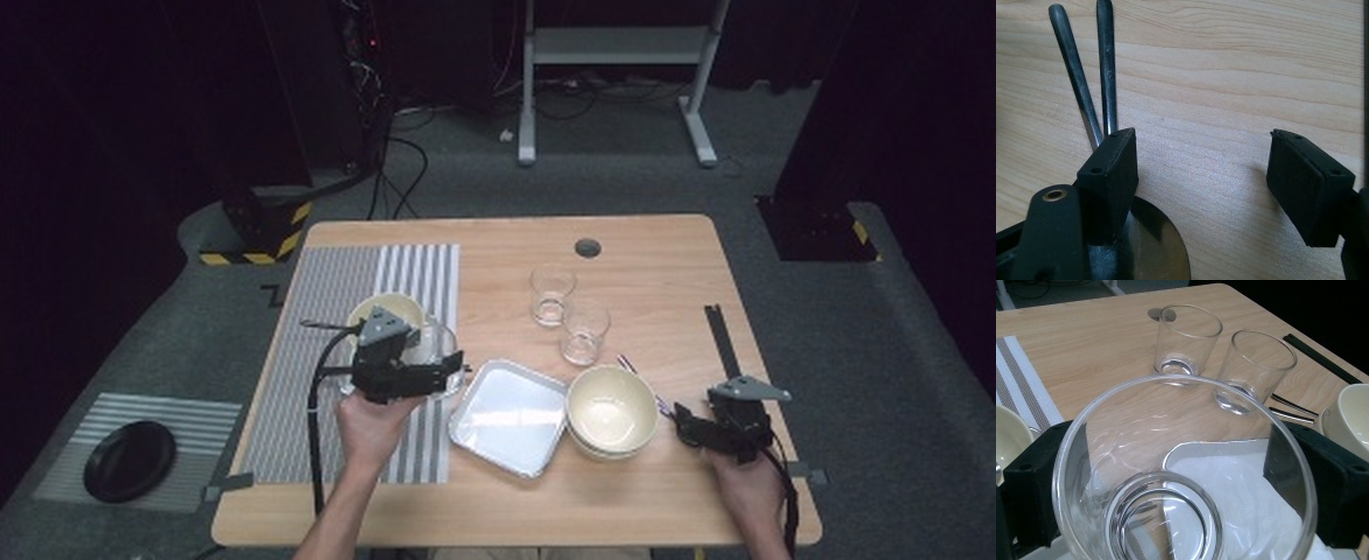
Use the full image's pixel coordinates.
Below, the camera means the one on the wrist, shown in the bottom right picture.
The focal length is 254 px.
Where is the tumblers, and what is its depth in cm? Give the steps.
Pixel: (1189, 340)
Endpoints: (1157, 340), (1216, 340)
Size in the image = 1216 - 1157 = 59 px
True size ≈ 6.8 cm
Distance from the camera = focal length · true size / size in the image = 254 · 6.8 / 59 = 29.3 cm
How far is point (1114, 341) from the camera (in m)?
0.381
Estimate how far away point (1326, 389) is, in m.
0.392
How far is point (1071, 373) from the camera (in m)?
0.322
